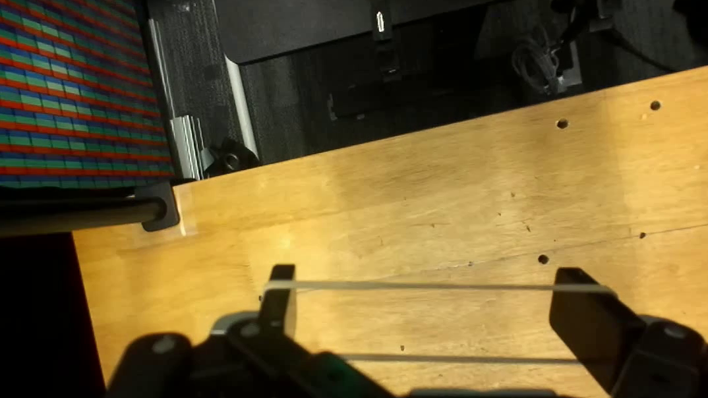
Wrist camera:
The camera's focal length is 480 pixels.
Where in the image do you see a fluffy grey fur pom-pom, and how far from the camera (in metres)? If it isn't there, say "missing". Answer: missing
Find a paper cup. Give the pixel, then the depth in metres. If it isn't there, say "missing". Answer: missing
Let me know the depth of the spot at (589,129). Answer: 0.476 meters.
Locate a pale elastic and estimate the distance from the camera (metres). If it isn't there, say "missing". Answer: (425,284), 0.497 meters
